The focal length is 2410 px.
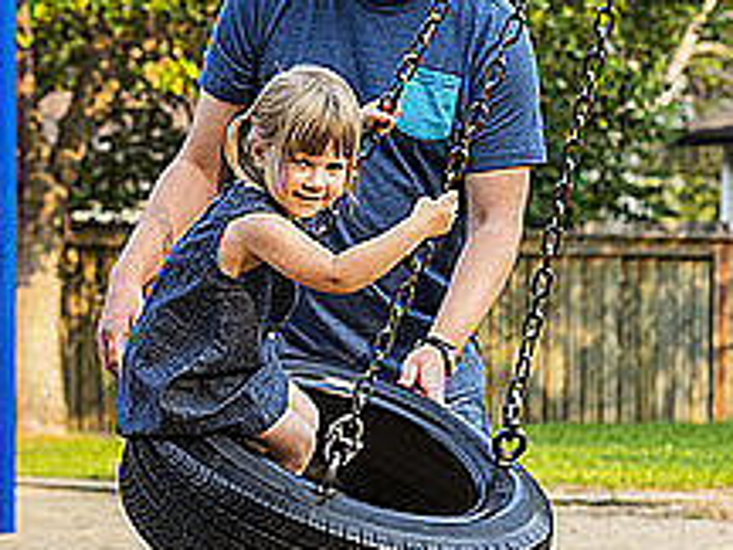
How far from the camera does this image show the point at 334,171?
3.70m

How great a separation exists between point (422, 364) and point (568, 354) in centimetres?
1533

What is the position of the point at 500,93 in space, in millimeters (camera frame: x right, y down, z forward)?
(234, -317, 4213)

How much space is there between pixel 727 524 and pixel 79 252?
807cm

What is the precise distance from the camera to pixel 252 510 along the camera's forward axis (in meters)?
3.62

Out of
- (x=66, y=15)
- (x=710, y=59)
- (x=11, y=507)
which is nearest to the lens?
(x=11, y=507)

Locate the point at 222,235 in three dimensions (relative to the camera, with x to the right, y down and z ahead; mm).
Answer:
(-222, -60, 3728)

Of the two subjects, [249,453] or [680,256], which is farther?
[680,256]

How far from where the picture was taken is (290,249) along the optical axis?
367cm

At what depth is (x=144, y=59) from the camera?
17.3 m

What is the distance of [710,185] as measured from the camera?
1697 inches

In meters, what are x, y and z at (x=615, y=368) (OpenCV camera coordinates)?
(2.02, 0.75, 19.46)

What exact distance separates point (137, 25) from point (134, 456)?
43.8ft

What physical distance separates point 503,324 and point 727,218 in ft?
43.8

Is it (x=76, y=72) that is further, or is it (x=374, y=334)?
(x=76, y=72)

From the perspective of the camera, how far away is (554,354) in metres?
19.2

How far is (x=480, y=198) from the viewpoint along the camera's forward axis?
13.8ft

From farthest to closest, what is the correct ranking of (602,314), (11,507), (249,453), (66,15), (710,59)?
(710,59) → (602,314) → (66,15) → (11,507) → (249,453)

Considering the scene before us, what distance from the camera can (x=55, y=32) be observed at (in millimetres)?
16708

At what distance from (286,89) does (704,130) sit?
28451 millimetres

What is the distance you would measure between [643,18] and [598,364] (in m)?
4.05

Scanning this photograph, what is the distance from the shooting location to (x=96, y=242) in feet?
60.6

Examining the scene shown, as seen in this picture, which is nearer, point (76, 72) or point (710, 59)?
point (76, 72)
